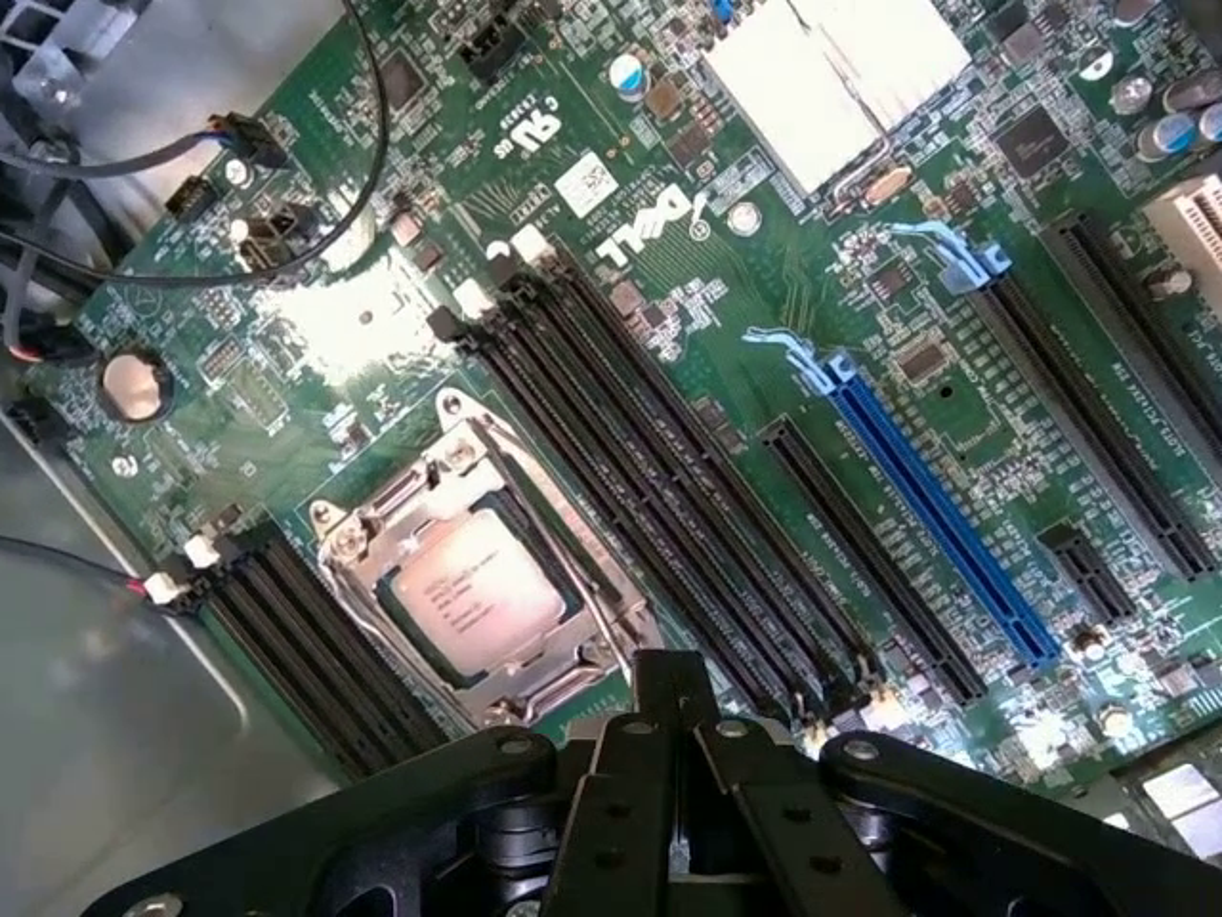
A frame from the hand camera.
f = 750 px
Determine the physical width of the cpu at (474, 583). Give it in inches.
around 1.8 in
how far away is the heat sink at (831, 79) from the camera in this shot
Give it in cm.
around 16.9 cm
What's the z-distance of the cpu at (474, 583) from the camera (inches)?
around 8.5 in
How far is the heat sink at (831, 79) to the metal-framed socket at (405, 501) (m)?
around 0.155 m
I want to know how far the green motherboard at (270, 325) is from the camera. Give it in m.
around 0.220 m
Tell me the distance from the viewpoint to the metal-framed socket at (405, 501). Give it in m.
around 0.219 m
